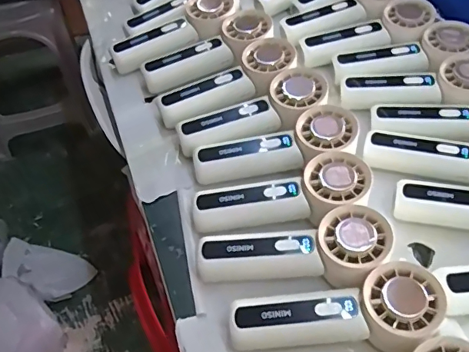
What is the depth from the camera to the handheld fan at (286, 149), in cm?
45.4
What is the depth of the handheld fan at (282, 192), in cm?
41.8
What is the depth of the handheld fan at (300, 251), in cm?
38.7
